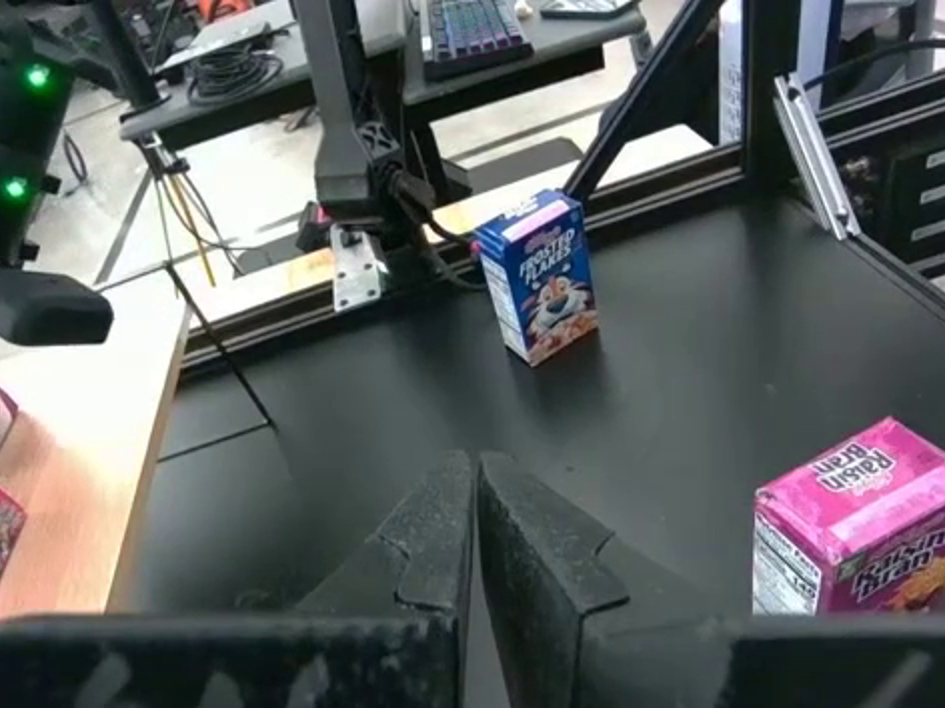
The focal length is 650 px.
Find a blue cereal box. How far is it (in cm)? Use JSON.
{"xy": [535, 261], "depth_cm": 48.5}
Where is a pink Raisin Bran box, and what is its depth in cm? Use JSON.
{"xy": [863, 517], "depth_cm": 24.7}
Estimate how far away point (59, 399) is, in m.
0.447
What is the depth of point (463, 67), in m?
0.923
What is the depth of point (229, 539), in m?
0.503
